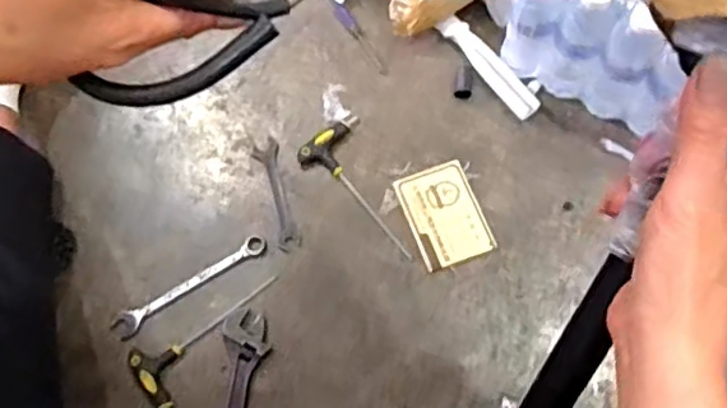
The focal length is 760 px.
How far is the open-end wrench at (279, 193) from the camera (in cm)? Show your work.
Edges: (268, 137), (293, 247)
Real size across the line of sight ≈ 14.8 cm
Size in pixels = √((293 - 268)² + (247 - 137)²) = 113 px
Distance = focal length · real size / size in pixels = 760 · 14.8 / 113 = 99.5 cm
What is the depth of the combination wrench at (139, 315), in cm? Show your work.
Edges: (115, 331), (263, 238)
Real size across the line of sight ≈ 22.1 cm
Size in pixels = √((263 - 115)² + (331 - 238)²) = 175 px
Distance = focal length · real size / size in pixels = 760 · 22.1 / 175 = 96.0 cm
